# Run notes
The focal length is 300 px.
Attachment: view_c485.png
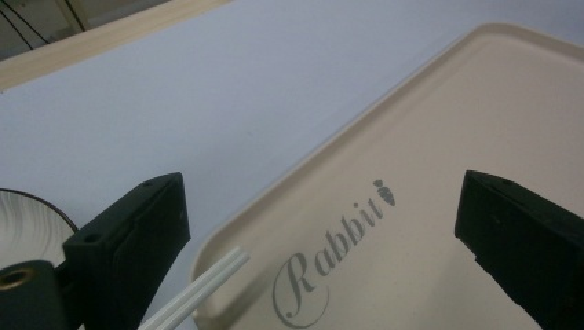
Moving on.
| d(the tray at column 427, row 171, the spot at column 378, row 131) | 1.8 inches. |
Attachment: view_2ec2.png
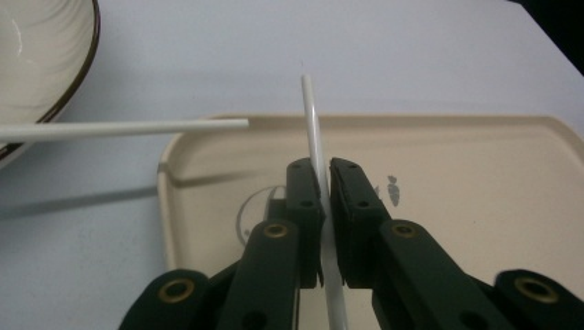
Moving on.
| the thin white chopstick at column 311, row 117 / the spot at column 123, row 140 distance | 3.3 inches. |
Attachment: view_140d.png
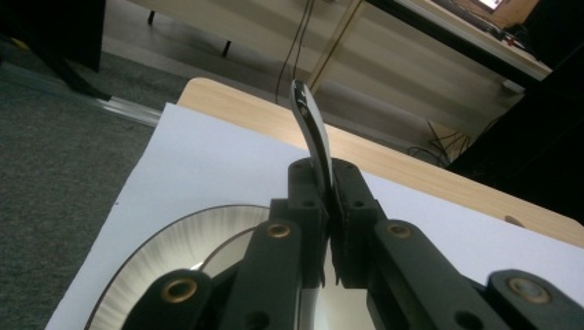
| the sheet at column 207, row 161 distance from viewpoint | 10.6 inches. |
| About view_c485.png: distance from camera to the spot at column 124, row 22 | 14.2 inches. |
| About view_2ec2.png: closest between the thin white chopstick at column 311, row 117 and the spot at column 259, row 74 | The thin white chopstick at column 311, row 117. |
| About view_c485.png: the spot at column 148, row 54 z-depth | 11.1 inches. |
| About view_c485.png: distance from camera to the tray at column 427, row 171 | 7.7 inches. |
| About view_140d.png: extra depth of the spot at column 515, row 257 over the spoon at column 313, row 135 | 11.5 inches. |
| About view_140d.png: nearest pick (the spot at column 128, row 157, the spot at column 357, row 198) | The spot at column 357, row 198. |
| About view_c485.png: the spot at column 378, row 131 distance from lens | 8.6 inches. |
